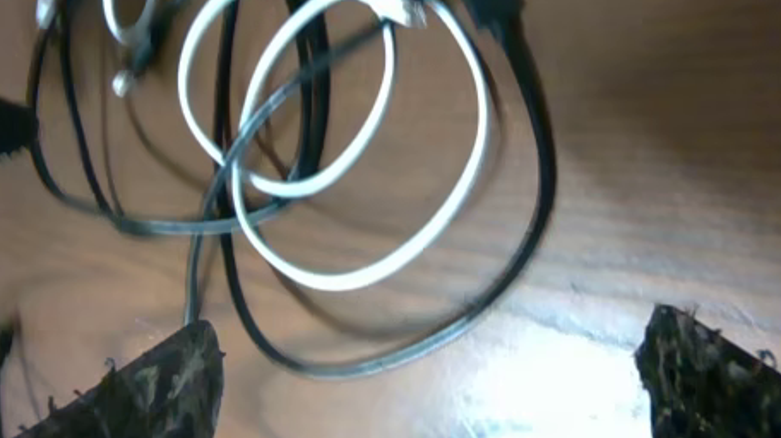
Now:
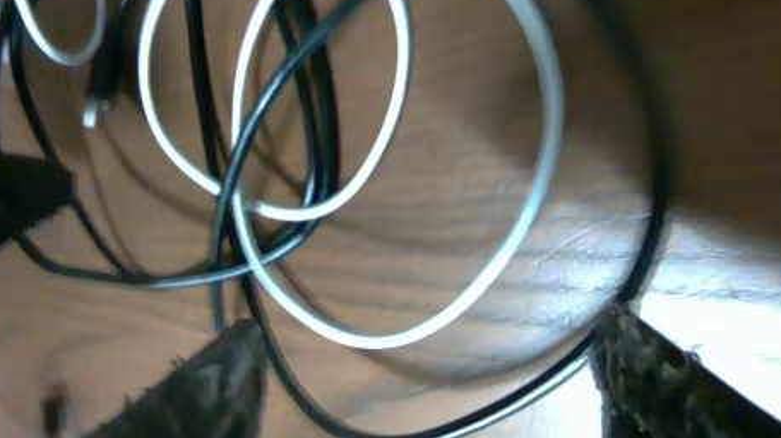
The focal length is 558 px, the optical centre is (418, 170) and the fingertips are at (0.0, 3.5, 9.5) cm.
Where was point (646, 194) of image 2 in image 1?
[532, 212]
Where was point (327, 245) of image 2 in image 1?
[297, 218]
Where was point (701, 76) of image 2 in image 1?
[580, 138]
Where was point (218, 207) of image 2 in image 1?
[216, 174]
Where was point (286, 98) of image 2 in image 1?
[291, 102]
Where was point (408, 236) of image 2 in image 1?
[360, 220]
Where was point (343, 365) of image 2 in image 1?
[288, 315]
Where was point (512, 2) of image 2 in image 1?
[471, 64]
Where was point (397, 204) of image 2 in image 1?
[357, 194]
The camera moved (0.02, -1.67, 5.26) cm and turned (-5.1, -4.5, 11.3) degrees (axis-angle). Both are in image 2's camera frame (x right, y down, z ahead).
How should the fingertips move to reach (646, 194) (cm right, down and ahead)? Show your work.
Same point in image 1: (532, 212)
Lens distortion: small
Corrected for the turn = (532, 212) rotated by (5.1, 4.5, -11.3) degrees = (579, 135)
Parallax in x = 579 − 646 = -67 px
Pixels from centre = 579 − 418 = 161 px
Depth = (focal length × move right − pixels from centre × move ahead) ÷ parallax = (558 × 0.02 − 161 × 5.26) ÷ (-67) = (11.16 − 846.86) ÷ (-67) = -835.7 ÷ (-67) = 12.5 cm
Right of the camera = (x − centre x) × depth ÷ focal length = (646 − 418) × 12.5 ÷ 558 = 5.1 cm
Down from the camera = (y − centre y) × depth ÷ focal length = (194 − 170) × 12.5 ÷ 558 = 0.5 cm
Offset = (right, down, depth) − fingertips = (5.1, 0.5, 12.5) − (0.0, 3.5, 9.5) = (5.1, -3.0, 3.0) cm
If I closed now, would that point be between the fingertips? no
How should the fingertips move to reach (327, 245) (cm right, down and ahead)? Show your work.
Same point in image 1: (297, 218)
Lens distortion: small
Corrected for the turn = (297, 218) rotated by (5.1, 4.5, -11.3) degrees = (349, 186)
Parallax in y = 186 − 245 = -59 px
Pixels from centre = 186 − 170 = 16 px
Depth = (focal length × move down − pixels from centre × move ahead) ÷ parallax = (558 × (-1.67) − 16 × 5.26) ÷ (-59) = (-931.86 − 84.16) ÷ (-59) = -1016.02 ÷ (-59) = 17.2 cm
Right of the camera = (x − centre x) × depth ÷ focal length = (327 − 418) × 17.2 ÷ 558 = -2.8 cm
Down from the camera = (y − centre y) × depth ÷ focal length = (245 − 170) × 17.2 ÷ 558 = 2.3 cm
Offset = (right, down, depth) − fingertips = (-2.8, 2.3, 17.2) − (0.0, 3.5, 9.5) = (-2.8, -1.2, 7.7) cm
If I closed now, would that point be between the fingertips? no
